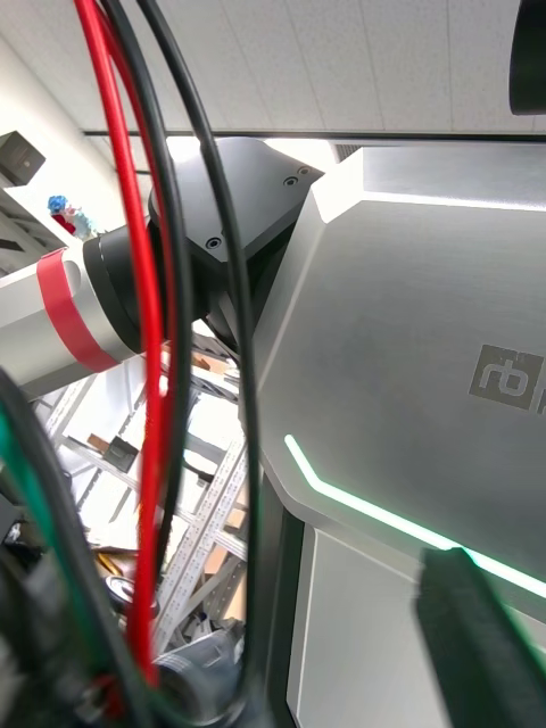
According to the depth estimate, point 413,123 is 7 feet from the camera.
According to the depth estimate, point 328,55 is 7 feet from the camera.
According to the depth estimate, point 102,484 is 10 feet from the camera.
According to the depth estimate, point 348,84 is 7 feet from the camera.
